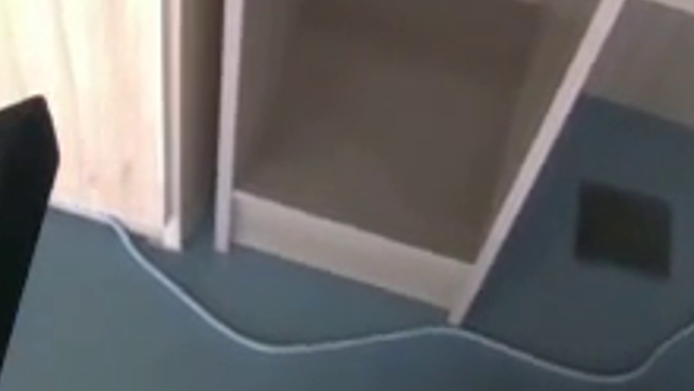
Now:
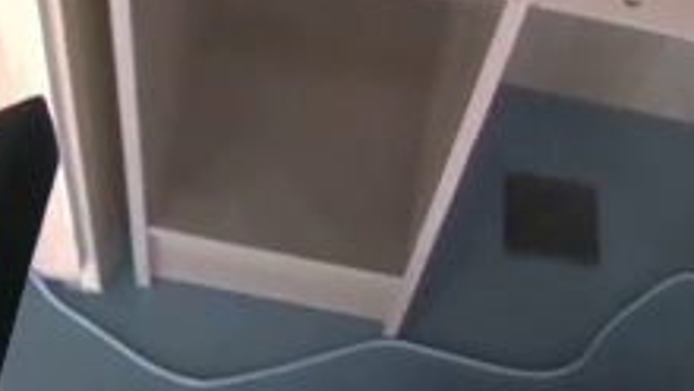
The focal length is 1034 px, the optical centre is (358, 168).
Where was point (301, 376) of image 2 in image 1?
[364, 353]
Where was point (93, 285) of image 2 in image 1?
[174, 243]
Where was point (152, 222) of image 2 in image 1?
[238, 185]
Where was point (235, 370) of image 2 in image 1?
[301, 340]
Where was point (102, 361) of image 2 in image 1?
[176, 316]
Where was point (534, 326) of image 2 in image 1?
[598, 331]
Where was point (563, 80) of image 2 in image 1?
[652, 93]
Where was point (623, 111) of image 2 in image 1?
out of view
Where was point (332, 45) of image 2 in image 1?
[426, 38]
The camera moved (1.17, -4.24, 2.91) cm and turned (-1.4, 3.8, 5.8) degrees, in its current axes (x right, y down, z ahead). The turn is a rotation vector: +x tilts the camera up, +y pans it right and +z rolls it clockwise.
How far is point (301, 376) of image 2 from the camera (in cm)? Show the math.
In image 1: (364, 353)
Lens distortion: small
With the camera's turn undone = (364, 353) rotated by (1.4, -3.8, -5.8) degrees = (313, 329)
Disparity in y = 329 - 376 = -47 px
Pixels from centre = 329 - 168 = 161 px
Depth = (focal length · move down - pixels from centre · move ahead) / disparity = (1034 · (-4.24) - 161 · 2.91) / (-47) = (-4384.16 - 468.51) / (-47) = -4852.67 / (-47) = 103.2 cm
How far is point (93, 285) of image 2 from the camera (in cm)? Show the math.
In image 1: (174, 243)
Lens distortion: small
With the camera's turn undone = (174, 243) rotated by (1.4, -3.8, -5.8) degrees = (110, 240)
Disparity in y = 240 - 285 = -45 px
Pixels from centre = 240 - 168 = 72 px
Depth = (focal length · move down - pixels from centre · move ahead) / disparity = (1034 · (-4.24) - 72 · 2.91) / (-45) = (-4384.16 - 209.52) / (-45) = -4593.68 / (-45) = 102.1 cm
